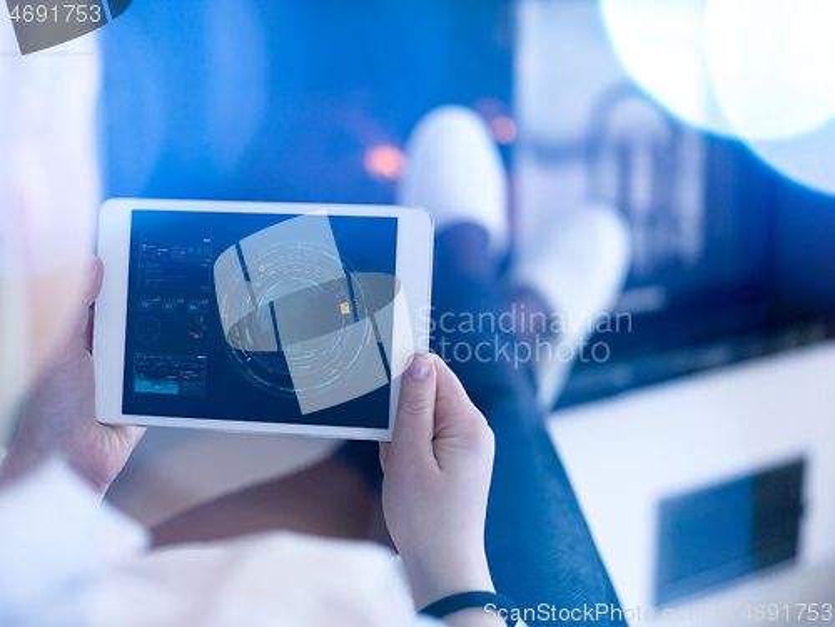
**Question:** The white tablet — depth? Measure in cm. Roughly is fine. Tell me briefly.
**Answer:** Around 35cm.

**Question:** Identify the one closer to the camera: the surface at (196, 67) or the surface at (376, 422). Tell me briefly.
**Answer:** The surface at (376, 422), I think.

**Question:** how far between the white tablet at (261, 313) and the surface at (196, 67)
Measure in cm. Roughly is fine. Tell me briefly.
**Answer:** approx 21cm

